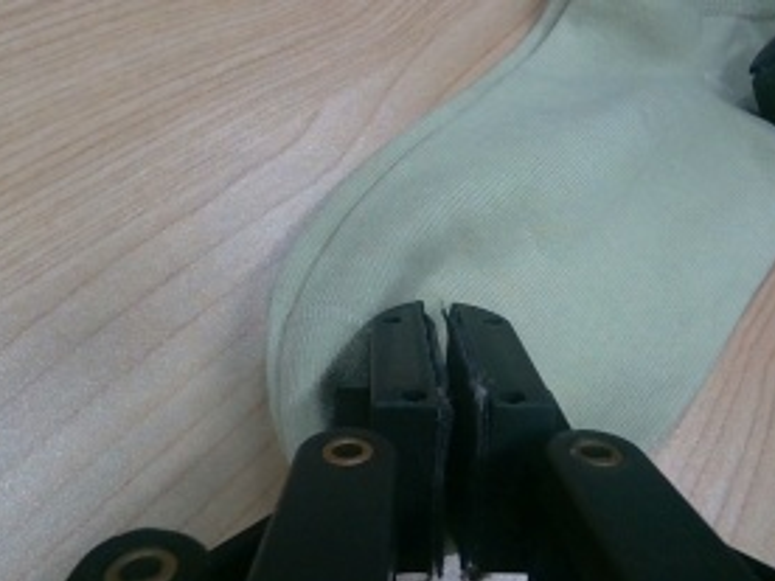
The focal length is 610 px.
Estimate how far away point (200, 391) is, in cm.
10.7
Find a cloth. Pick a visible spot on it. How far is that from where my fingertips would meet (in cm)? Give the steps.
Where the fingertips would meet: pixel (431, 377), depth ~ 11.4 cm
Cloth: pixel (588, 203), depth ~ 12.4 cm
Ahead = object depth - fingertip depth = 12.4 - 11.4 = 1.0 cm
Right of the fingertips ~ 3.3 cm
Down from the fingertips ~ -3.5 cm
Straight-line distance = sqrt(ahead**2 + right**2 + down**2) = sqrt(1.0**2 + 3.3**2 + (-3.5)**2) = 4.9 cm
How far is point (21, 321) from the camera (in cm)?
10.5
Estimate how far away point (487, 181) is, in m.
0.116
